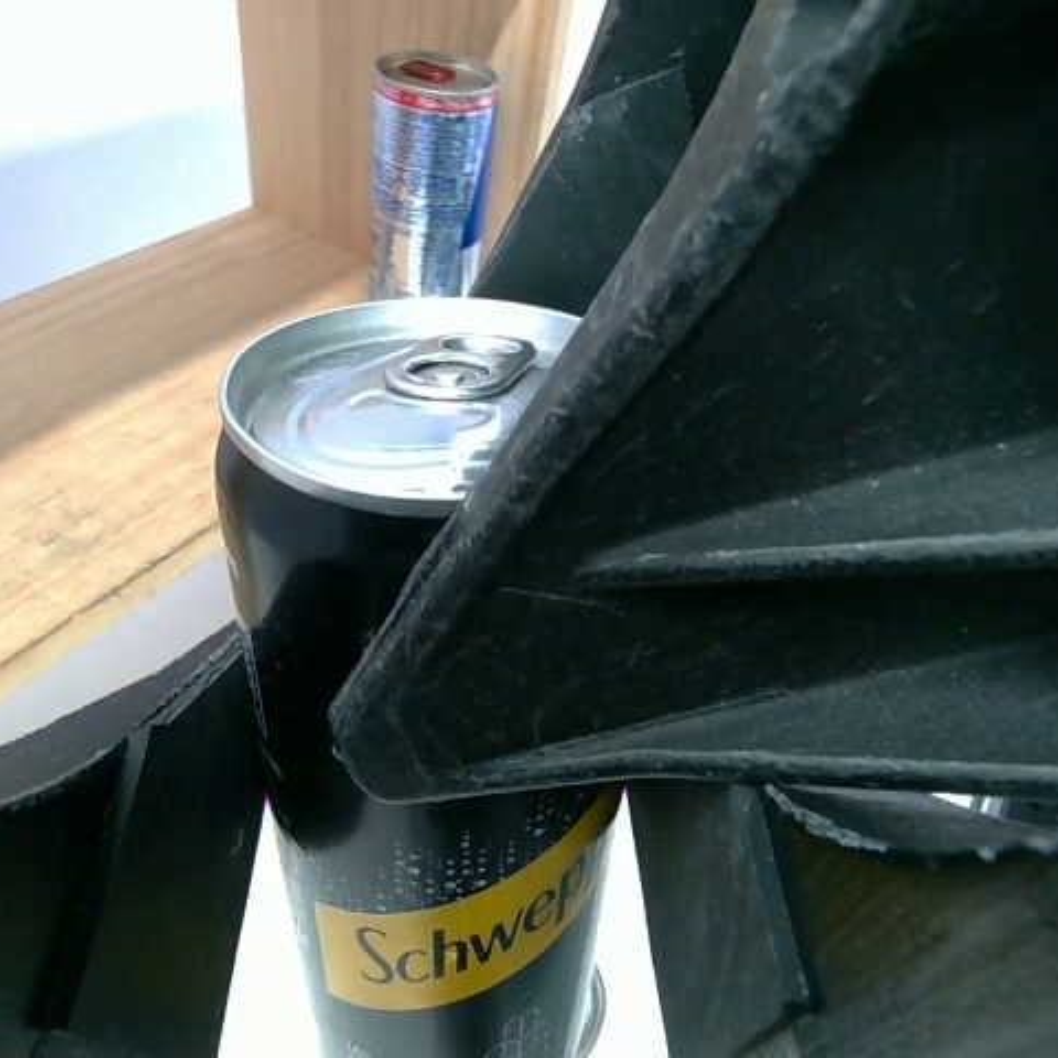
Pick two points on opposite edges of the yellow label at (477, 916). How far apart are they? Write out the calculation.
Actual size ≈ 4.5 cm
Opposite edges: (324, 976), (602, 868)
Size in pixels = √((602 − 324)² + (976 − 868)²) = 298 px
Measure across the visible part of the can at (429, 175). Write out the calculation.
Actual size ≈ 5.0 cm
Opposite edges: (372, 174), (487, 176)
Size in pixels = √((487 − 372)² + (176 − 174)²) = 115 px
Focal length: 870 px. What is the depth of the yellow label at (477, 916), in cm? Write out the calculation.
Distance = focal length × actual size / size in pixels = 870 × 4.5 / 298 = 13.1 cm
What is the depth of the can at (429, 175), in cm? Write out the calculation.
Distance = focal length × actual size / size in pixels = 870 × 5.0 / 115 = 37.8 cm
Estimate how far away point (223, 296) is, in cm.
46.1
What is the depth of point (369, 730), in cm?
8.1
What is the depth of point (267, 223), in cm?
52.3
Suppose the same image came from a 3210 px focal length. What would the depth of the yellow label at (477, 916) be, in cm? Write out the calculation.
Distance = focal length × actual size / size in pixels = 3210 × 4.5 / 298 = 48.5 cm
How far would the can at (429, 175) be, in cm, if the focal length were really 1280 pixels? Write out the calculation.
Distance = focal length × actual size / size in pixels = 1280 × 5.0 / 115 = 55.7 cm
